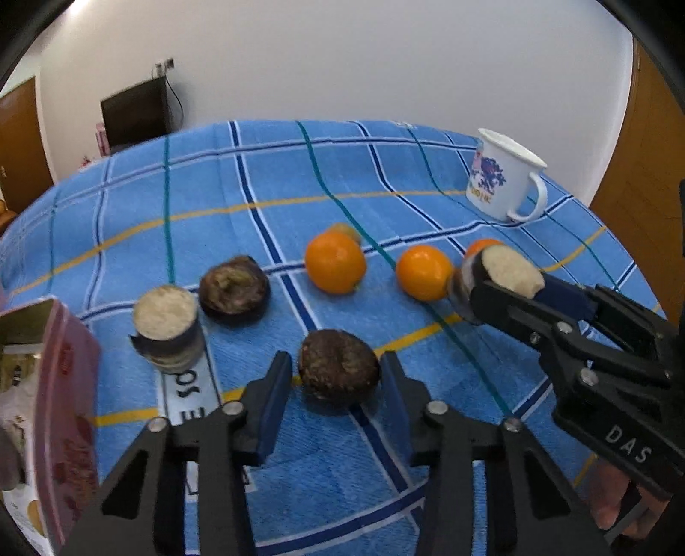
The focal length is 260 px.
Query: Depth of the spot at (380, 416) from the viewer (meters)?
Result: 0.115 meters.
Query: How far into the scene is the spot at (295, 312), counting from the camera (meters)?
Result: 0.153 meters.
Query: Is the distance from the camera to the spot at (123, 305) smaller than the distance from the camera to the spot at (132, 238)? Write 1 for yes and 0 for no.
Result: 1
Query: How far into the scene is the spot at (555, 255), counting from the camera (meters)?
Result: 0.243 meters.
